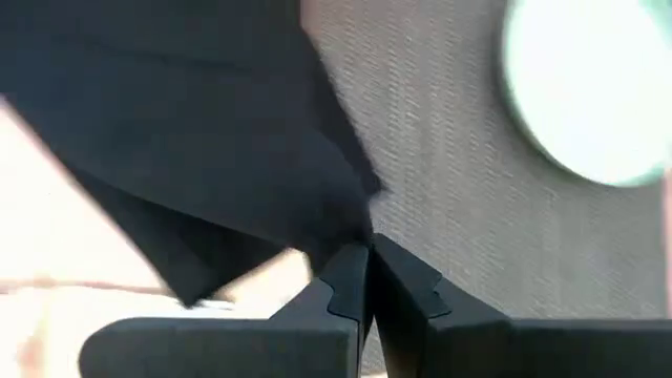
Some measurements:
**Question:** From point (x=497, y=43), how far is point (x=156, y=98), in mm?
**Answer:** ~280mm

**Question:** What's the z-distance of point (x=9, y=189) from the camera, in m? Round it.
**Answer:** I'd estimate 0.21m.

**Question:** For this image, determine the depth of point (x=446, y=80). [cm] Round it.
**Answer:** 29cm.

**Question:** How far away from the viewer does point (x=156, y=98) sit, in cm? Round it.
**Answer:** It's roughly 22cm from the lens.

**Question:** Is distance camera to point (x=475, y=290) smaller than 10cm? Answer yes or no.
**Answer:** no

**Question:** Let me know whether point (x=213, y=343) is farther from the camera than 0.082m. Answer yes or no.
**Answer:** no

